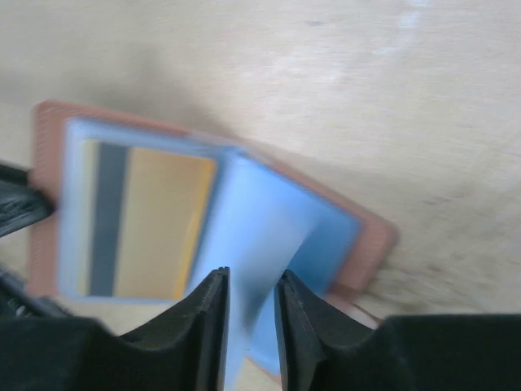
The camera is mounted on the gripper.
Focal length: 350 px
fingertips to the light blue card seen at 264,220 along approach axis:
2 cm.
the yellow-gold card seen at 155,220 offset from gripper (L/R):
Left 4 cm.
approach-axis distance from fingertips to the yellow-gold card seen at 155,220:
2 cm.
